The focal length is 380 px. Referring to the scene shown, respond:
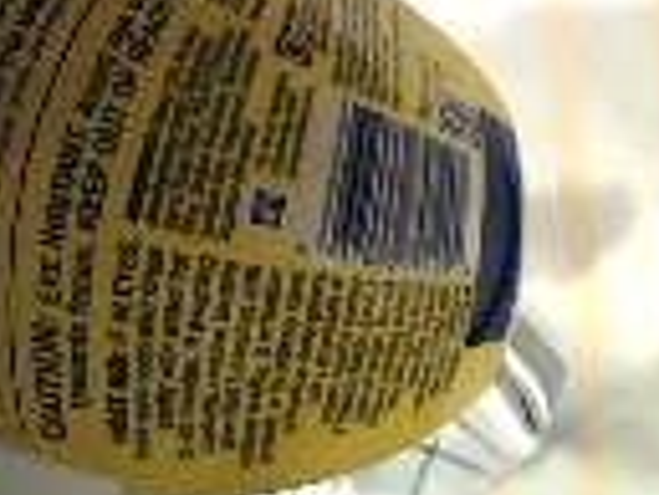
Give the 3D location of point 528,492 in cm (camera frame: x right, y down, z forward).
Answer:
(10.4, 15.9, 19.7)

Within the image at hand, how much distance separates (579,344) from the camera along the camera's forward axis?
17.2cm

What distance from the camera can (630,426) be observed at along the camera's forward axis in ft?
0.486

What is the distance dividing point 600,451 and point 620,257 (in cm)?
11.3

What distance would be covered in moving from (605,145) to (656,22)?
0.081 metres

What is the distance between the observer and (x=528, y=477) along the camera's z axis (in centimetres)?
19.7

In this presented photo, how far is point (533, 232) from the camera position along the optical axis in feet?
0.640

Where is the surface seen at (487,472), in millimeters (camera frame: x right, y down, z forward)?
(83, 143, 210)

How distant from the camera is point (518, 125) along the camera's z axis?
0.668ft

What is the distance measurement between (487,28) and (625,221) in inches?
6.59

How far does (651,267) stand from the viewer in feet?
0.462

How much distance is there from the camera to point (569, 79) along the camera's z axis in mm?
177

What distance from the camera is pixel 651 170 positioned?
140mm

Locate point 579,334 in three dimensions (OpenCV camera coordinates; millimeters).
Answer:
(127, 51, 173)

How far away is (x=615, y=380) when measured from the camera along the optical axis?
0.156 metres
